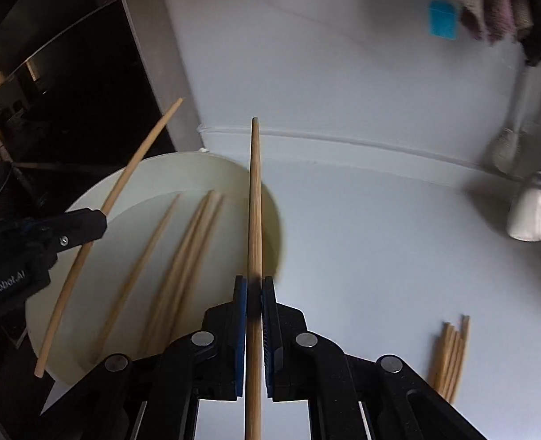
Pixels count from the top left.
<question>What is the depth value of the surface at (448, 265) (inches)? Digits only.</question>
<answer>10.3</answer>
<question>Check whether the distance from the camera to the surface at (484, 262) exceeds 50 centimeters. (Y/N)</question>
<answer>N</answer>
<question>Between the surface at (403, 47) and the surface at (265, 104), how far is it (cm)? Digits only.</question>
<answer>20.8</answer>
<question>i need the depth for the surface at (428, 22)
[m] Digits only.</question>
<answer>0.207</answer>
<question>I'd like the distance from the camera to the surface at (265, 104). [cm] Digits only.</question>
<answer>36.9</answer>
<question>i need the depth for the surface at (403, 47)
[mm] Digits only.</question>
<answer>244</answer>
